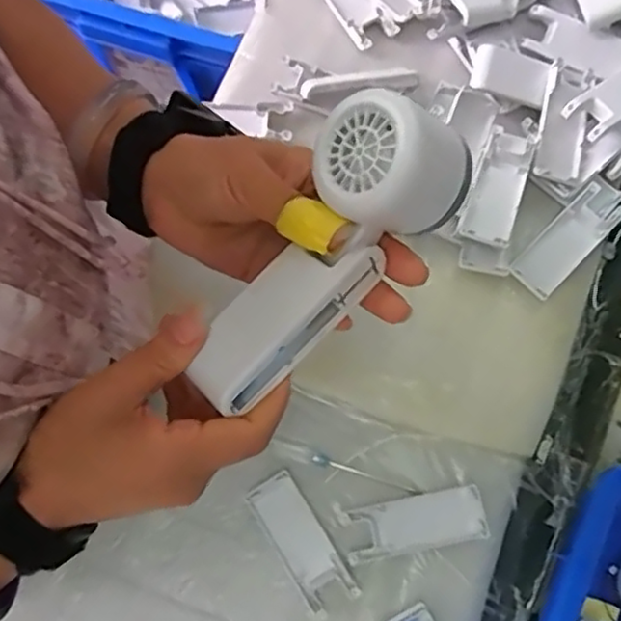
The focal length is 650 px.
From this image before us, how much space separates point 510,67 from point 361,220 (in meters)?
0.330

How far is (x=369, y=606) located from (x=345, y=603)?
18 mm

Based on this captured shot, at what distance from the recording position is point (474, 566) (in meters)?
0.479

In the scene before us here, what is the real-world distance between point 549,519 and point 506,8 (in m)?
0.415

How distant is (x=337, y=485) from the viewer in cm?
49.5

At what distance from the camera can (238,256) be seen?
0.346 meters

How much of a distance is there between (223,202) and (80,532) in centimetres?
17.2

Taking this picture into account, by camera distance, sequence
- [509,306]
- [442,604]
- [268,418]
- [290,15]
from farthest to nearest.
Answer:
[290,15], [509,306], [442,604], [268,418]

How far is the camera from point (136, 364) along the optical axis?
0.290 metres

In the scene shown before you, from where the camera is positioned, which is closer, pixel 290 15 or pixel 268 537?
pixel 268 537

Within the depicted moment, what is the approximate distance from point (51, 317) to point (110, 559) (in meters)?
0.273

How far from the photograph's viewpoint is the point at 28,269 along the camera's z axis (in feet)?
0.927

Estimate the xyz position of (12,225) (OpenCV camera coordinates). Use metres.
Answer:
(-0.128, -0.037, 0.277)

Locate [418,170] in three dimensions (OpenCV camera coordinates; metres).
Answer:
(0.048, -0.063, 0.288)

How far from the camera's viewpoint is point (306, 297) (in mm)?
296

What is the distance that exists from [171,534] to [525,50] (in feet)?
1.607

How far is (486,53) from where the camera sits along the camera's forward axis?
0.543 metres

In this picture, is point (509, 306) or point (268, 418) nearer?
point (268, 418)

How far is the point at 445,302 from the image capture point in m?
0.516

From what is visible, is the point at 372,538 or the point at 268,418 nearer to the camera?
the point at 268,418

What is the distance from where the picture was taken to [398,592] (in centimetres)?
47.8

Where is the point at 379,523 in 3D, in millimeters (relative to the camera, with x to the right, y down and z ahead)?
(52, 160, 487)

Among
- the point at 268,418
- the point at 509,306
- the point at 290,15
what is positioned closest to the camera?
the point at 268,418
